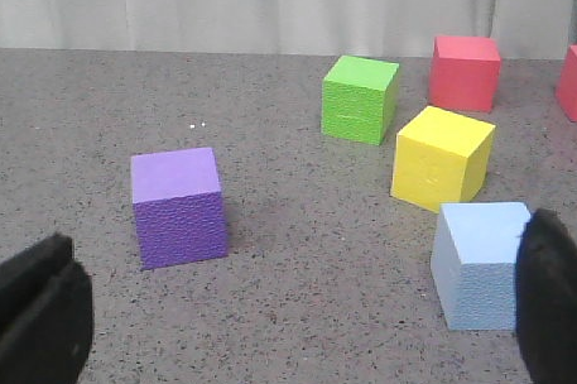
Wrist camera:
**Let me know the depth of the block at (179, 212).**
42.3 centimetres

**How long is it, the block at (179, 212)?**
8.1 centimetres

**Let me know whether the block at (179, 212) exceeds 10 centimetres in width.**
no

